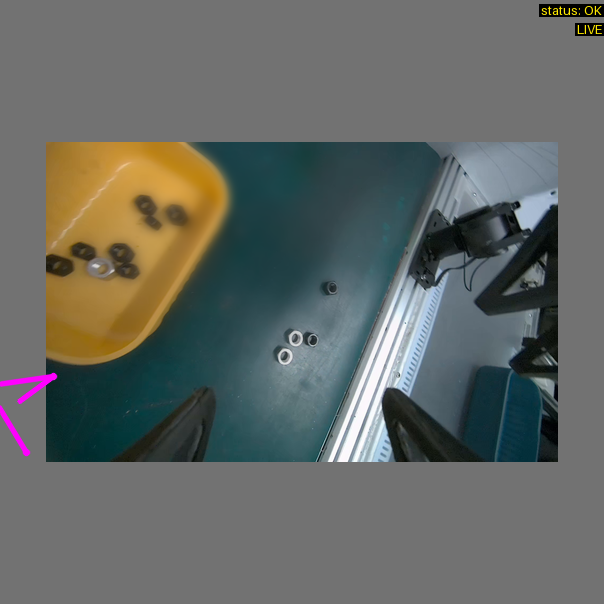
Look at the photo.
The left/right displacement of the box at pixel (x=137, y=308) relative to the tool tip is twenty-one centimetres to the left.
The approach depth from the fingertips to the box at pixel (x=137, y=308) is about fourteen centimetres.
